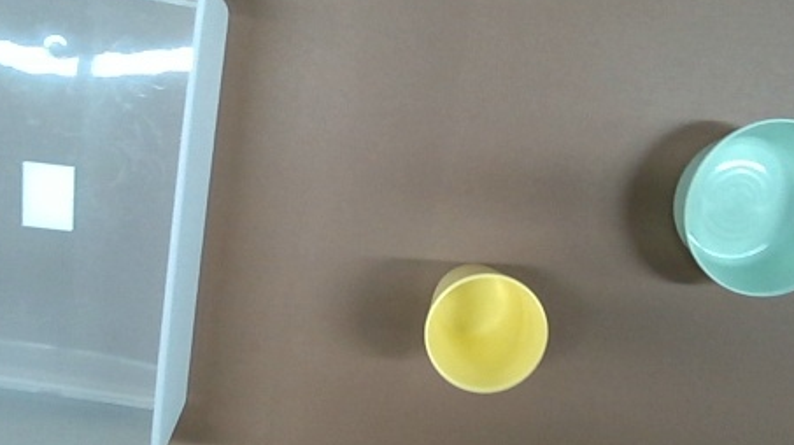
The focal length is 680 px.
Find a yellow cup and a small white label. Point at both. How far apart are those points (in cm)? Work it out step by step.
Yellow cup: at (488, 323), depth ≈ 50.4 cm
Small white label: at (48, 183), depth ≈ 47.3 cm
Gap across the image ≈ 32.8 cm
Depth gap = 50.4 - 47.3 = 3.1 cm
Total distance = √(gap across the image² + depth gap²) = √(32.8² + 3.1²) = 32.9 cm
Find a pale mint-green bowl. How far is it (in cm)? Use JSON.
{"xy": [768, 200], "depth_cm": 49.7}
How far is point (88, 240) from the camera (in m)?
0.48
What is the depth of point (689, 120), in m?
0.48
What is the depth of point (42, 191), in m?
0.47
